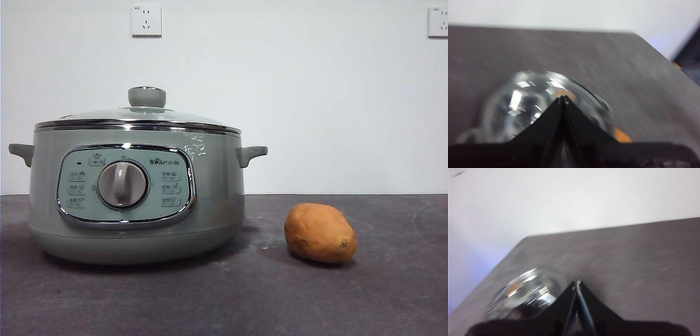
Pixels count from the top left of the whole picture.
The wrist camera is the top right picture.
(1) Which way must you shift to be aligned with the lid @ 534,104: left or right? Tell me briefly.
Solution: Should be left.
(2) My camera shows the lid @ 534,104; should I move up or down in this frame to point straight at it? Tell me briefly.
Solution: In the picture, down.
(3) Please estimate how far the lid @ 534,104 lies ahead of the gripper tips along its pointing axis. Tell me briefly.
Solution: Looks like 26.9 cm.
